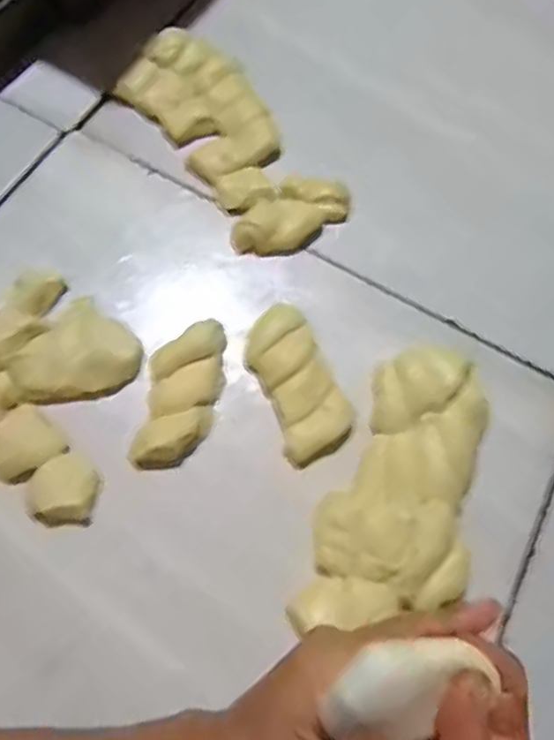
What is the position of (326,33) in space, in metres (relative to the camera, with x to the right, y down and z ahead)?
(0.051, -0.344, 0.584)

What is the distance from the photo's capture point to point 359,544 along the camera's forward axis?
42.2 cm

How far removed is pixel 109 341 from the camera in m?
0.45

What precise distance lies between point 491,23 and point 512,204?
0.21m

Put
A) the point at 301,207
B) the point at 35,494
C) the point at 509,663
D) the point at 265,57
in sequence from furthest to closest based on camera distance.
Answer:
the point at 265,57 → the point at 301,207 → the point at 35,494 → the point at 509,663

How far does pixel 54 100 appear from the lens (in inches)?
22.50

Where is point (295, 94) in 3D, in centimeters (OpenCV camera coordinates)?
(1.9, -29.0, 60.9)

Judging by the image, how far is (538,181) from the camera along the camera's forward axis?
72.5cm

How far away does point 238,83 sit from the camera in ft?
1.78

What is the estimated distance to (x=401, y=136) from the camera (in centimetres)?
68.4

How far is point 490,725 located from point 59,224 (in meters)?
0.45

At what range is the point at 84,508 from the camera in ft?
1.38

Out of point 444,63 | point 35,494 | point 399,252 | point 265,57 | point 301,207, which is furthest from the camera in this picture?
point 399,252

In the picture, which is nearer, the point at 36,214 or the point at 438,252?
the point at 36,214

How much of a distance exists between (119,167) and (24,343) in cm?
18.5

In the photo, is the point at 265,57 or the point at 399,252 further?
the point at 399,252

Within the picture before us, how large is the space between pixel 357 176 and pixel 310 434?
1.232 ft

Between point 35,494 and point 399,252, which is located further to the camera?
point 399,252

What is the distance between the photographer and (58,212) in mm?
506

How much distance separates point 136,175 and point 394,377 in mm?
288

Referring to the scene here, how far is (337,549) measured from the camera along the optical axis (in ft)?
1.39

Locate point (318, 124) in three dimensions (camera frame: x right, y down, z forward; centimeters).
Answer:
(4.6, -27.2, 64.1)

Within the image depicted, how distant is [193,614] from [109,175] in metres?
0.36
